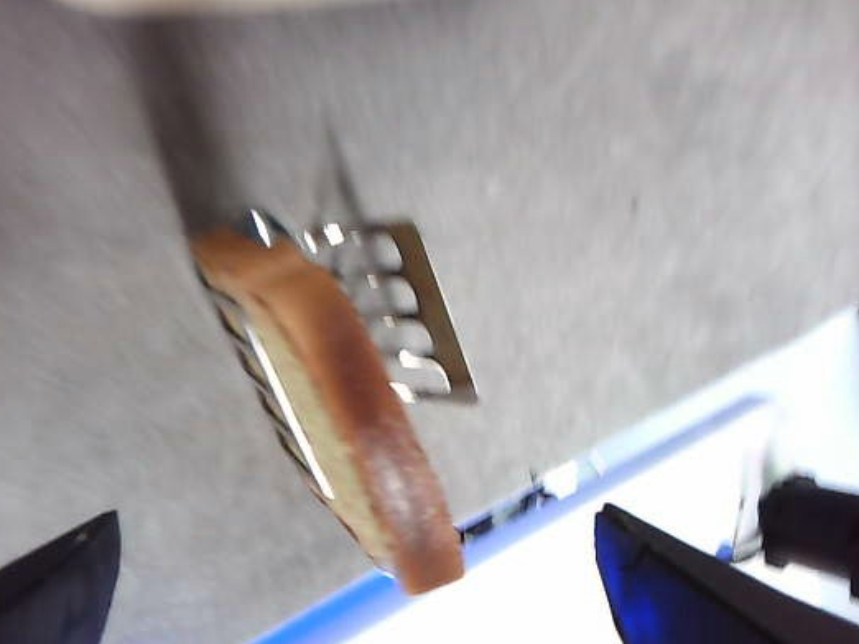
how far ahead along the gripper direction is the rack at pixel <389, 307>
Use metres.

0.230 metres from the fingertips.

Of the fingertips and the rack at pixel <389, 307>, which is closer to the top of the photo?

The rack at pixel <389, 307> is closer to the top edge than the fingertips.

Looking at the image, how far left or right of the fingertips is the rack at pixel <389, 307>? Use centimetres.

Best guess: 1.3 centimetres to the right.

